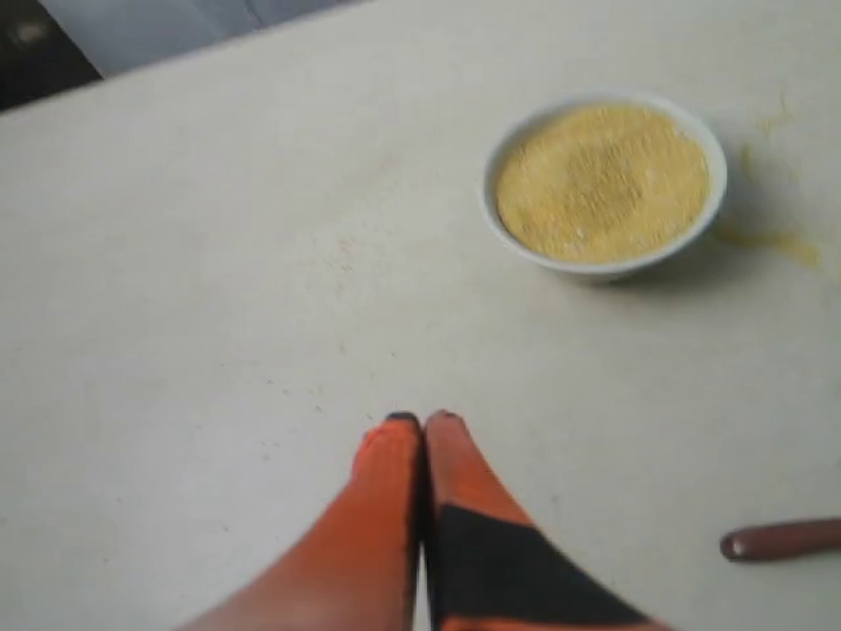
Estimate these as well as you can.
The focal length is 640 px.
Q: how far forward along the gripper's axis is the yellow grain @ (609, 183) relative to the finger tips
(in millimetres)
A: About 248 mm along the axis.
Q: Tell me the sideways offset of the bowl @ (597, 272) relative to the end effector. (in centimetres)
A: Should be 9 cm right.
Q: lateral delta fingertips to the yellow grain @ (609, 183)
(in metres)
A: That's 0.10 m right.
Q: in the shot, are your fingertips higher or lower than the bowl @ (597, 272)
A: The fingertips are lower in the shot.
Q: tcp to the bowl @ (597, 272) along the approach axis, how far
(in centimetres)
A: 20 cm ahead.
